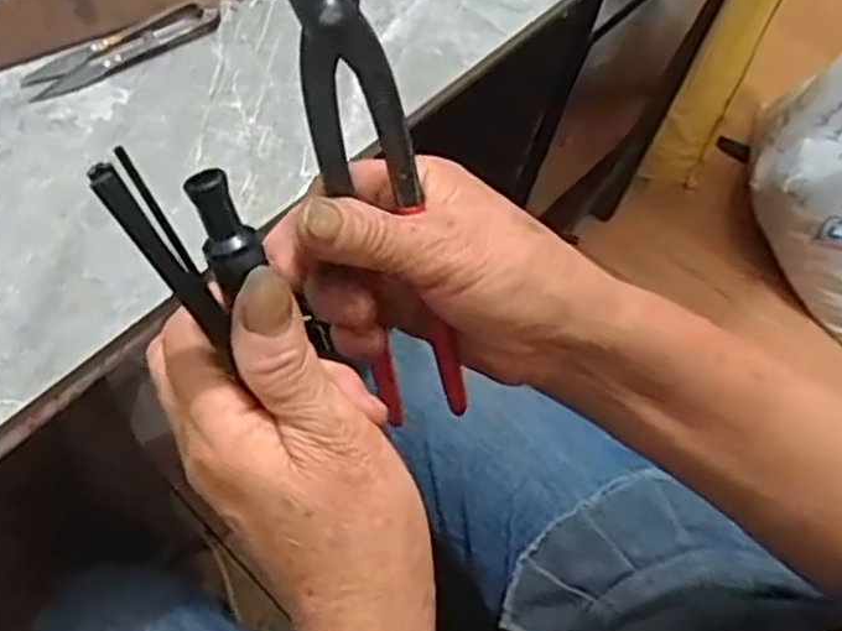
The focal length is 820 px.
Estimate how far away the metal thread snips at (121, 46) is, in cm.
46.4
